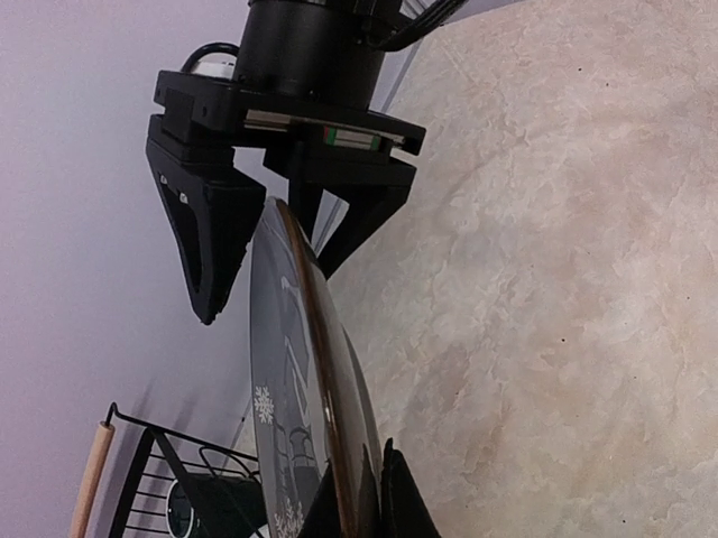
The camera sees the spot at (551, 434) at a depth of 10 inches.
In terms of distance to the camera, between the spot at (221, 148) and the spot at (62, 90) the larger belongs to the spot at (62, 90).
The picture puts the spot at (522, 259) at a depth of 13 inches.
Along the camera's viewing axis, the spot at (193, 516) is 12 inches out.
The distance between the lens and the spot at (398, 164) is 6 inches.
